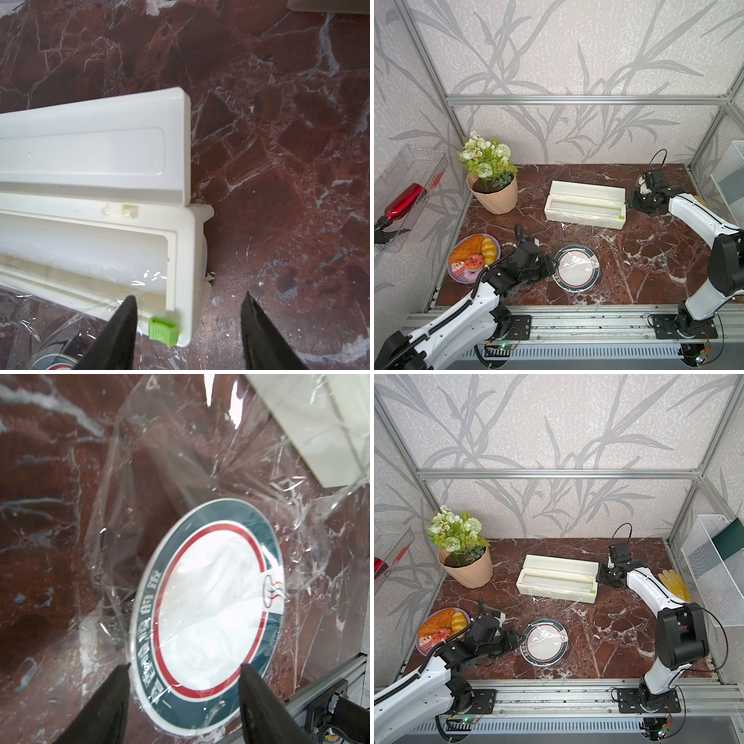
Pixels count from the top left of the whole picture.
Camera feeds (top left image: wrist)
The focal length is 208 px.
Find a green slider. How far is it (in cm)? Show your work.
Position in the image: (164, 332)
Endpoints: (148, 327), (179, 336)
Size in the image = √((179 − 148)² + (336 − 327)²) = 32 px
True size ≈ 2.2 cm
Depth = focal length × true size / size in the image = 208 × 2.2 / 32 = 14.3 cm
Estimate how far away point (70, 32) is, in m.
0.291
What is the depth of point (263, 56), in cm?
19.9
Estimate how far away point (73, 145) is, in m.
0.182
